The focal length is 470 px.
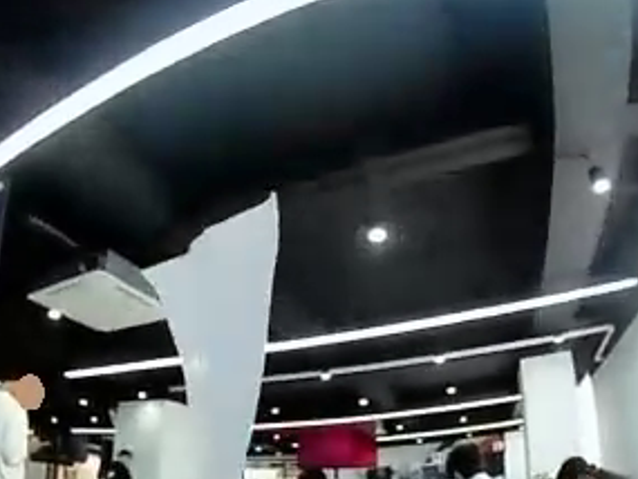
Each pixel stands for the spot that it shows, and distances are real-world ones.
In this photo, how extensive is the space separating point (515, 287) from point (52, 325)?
4.58m

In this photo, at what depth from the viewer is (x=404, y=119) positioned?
272.6cm

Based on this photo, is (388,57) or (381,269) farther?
(381,269)

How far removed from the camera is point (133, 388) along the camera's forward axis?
17.209 ft

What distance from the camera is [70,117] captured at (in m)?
1.86

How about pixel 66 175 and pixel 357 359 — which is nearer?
pixel 66 175

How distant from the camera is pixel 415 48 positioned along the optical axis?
7.650 feet

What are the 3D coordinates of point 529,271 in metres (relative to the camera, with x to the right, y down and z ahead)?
(1.912, 0.226, 3.955)

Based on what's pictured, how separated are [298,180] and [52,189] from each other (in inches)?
65.86

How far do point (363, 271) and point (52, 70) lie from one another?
9.109ft

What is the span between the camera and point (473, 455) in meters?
2.20

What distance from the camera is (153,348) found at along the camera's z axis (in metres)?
4.65

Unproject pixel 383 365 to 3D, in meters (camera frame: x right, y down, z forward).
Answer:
(0.786, 1.432, 5.320)

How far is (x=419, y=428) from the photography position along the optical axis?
19.212 feet

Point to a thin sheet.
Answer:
(229,350)

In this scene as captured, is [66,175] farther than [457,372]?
No

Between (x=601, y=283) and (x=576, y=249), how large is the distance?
0.69m

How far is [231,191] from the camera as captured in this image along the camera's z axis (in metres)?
3.11
